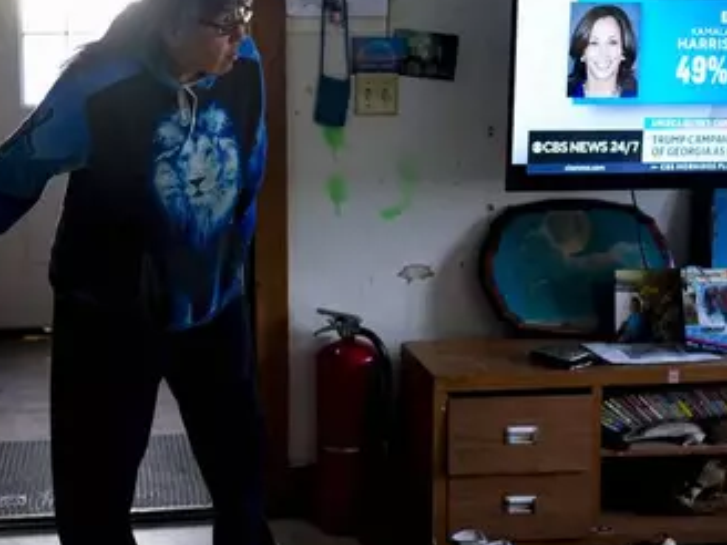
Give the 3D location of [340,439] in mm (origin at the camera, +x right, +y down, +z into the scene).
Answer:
(-55, 399, 3577)

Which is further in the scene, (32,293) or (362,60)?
(32,293)

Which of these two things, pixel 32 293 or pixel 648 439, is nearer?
pixel 648 439

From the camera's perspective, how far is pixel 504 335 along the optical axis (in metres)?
3.74

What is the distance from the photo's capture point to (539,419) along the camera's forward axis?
10.9 ft

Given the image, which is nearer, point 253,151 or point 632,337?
point 253,151

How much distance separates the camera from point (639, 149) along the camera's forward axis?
11.6 feet

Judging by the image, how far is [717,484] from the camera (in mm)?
3544

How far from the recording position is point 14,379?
5.21 m

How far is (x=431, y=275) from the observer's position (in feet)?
12.3

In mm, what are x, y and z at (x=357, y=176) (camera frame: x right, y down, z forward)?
(-13, -238, 3676)

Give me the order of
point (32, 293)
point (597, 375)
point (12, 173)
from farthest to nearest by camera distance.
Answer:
1. point (32, 293)
2. point (597, 375)
3. point (12, 173)

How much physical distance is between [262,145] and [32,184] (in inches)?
18.9

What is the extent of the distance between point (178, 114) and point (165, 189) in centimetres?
15

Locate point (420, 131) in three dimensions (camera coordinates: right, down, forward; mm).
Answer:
(140, -350, 3686)

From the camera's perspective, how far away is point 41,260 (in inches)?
228

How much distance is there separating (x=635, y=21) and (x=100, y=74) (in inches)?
52.2

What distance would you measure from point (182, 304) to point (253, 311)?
76 centimetres

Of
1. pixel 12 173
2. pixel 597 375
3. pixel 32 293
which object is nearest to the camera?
pixel 12 173

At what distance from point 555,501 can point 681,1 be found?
3.97ft

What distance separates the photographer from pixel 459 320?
148 inches

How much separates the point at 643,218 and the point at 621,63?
45cm

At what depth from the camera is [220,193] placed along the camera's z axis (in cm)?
293
